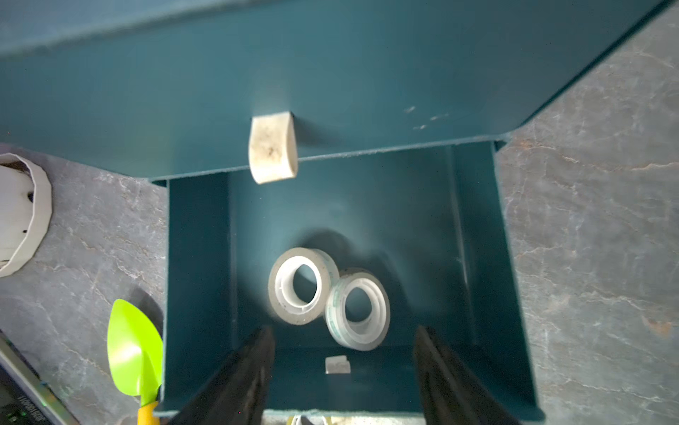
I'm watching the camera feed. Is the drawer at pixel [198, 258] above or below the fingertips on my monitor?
In the picture, the drawer at pixel [198, 258] is above the fingertips.
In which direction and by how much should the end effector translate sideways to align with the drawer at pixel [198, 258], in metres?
Roughly 0.097 metres to the left for the drawer at pixel [198, 258].
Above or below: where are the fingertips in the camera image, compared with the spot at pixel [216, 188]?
In the camera image, the fingertips are below the spot at pixel [216, 188].
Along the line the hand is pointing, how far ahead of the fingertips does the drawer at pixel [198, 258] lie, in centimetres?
6.6 centimetres forward.
